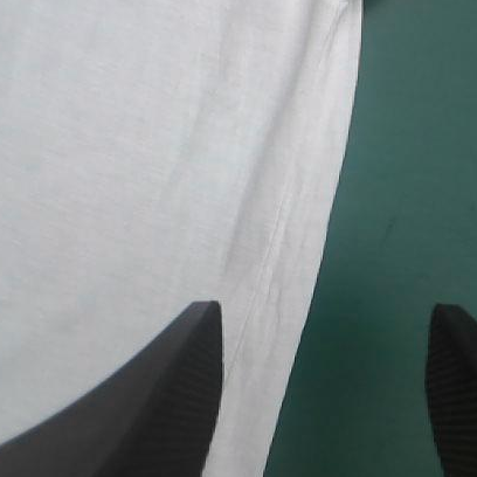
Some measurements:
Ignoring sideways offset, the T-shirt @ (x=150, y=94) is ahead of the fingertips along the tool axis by 155 mm.
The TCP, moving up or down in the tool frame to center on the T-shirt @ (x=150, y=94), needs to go 23 mm up.
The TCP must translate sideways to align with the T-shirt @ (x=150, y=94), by 78 mm left.
